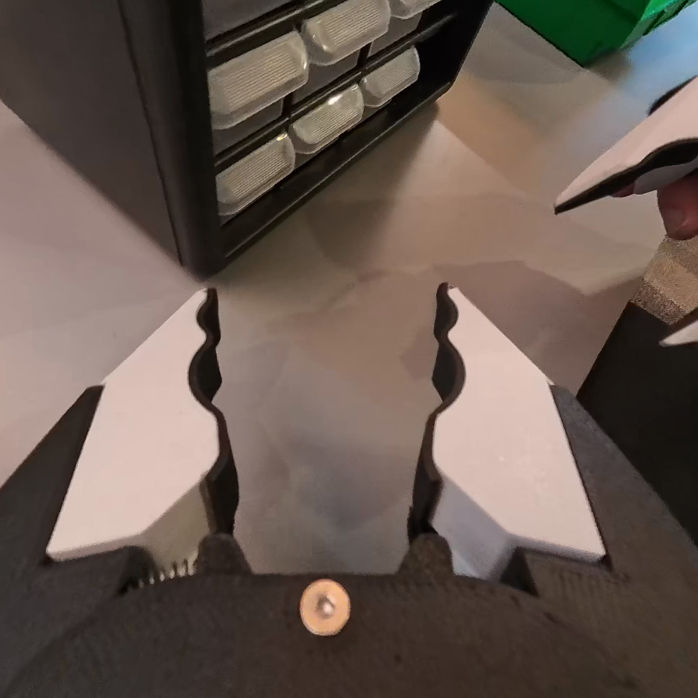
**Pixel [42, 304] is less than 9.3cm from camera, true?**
Nope.

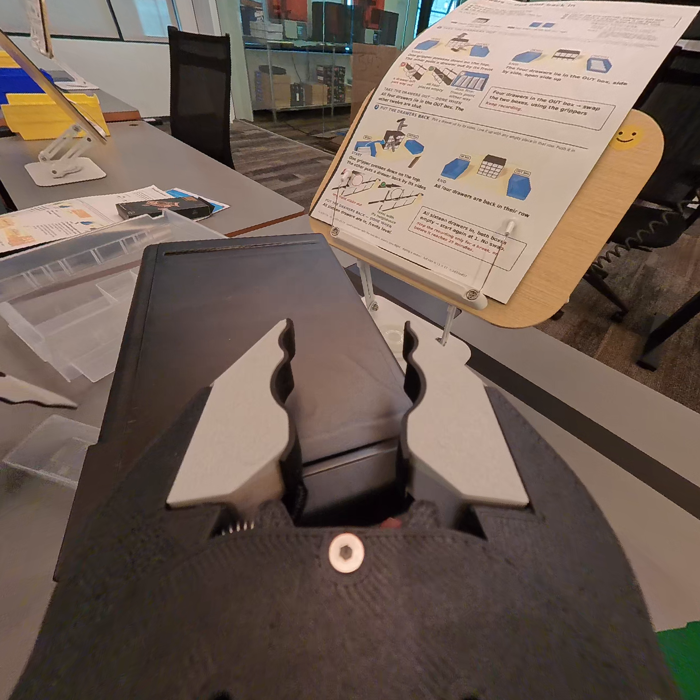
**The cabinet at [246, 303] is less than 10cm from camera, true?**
Nope.

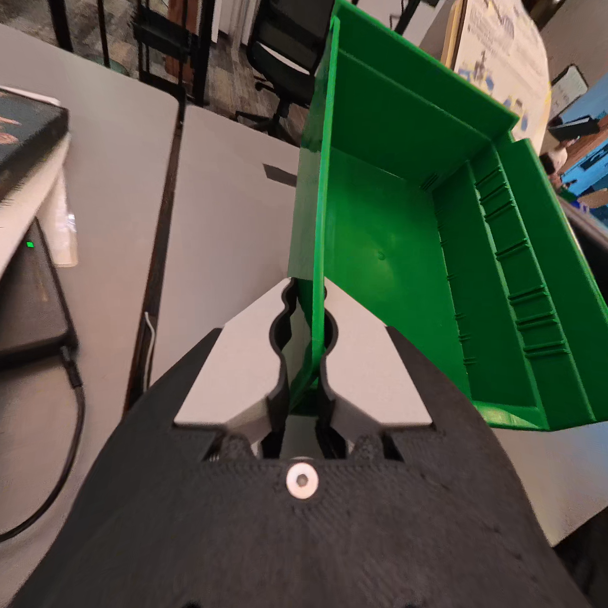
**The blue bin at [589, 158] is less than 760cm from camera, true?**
Yep.

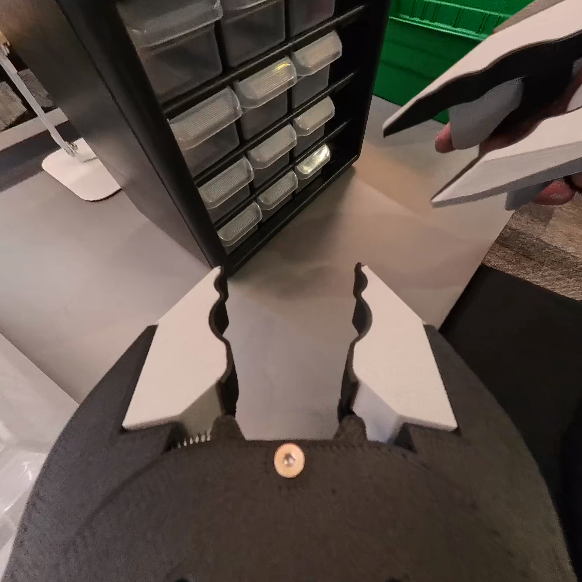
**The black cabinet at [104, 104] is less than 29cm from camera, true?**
Yep.

